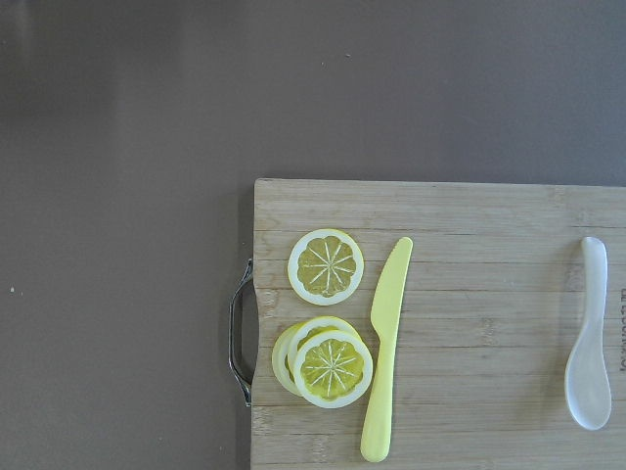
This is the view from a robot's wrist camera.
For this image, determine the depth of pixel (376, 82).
14.6 inches
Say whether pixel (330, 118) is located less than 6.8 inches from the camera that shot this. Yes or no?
no
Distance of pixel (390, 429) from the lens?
13.7 inches
